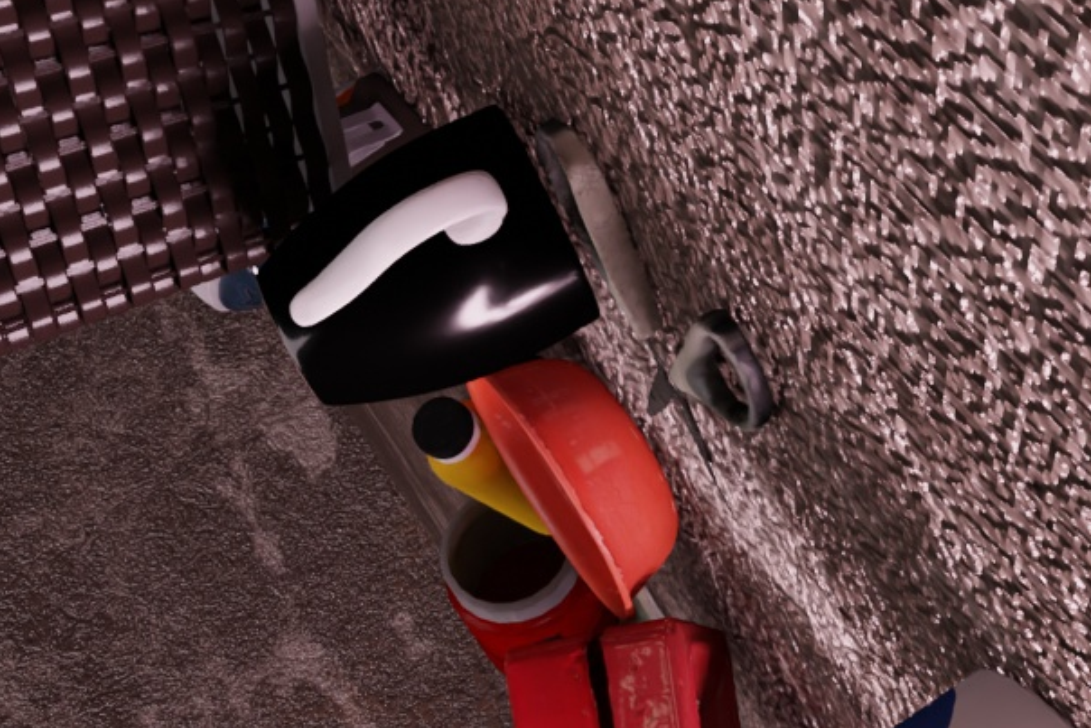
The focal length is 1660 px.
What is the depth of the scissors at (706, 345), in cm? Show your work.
Opposite edges: (550, 120), (732, 427)
Physical span across the line of sight: about 11.5 cm
Span in pixels = sqrt((732 - 550)^2 + (427 - 120)^2) = 357 px
Distance = focal length * physical span / span in pixels = 1660 * 11.5 / 357 = 53.5 cm
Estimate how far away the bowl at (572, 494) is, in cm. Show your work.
Opposite edges: (475, 380), (630, 617)
Physical span across the line of sight: about 12.2 cm
Span in pixels = sqrt((630 - 475)^2 + (617 - 380)^2) = 283 px
Distance = focal length * physical span / span in pixels = 1660 * 12.2 / 283 = 71.6 cm
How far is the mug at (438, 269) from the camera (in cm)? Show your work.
Opposite edges: (286, 343), (555, 206)
Physical span across the line of sight: about 10.2 cm
Span in pixels = sqrt((555 - 286)^2 + (343 - 206)^2) = 302 px
Distance = focal length * physical span / span in pixels = 1660 * 10.2 / 302 = 56.1 cm
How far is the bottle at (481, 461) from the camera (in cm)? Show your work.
Opposite edges: (447, 395), (533, 531)
Physical span across the line of sight: about 8.0 cm
Span in pixels = sqrt((533 - 447)^2 + (531 - 395)^2) = 161 px
Distance = focal length * physical span / span in pixels = 1660 * 8.0 / 161 = 82.5 cm
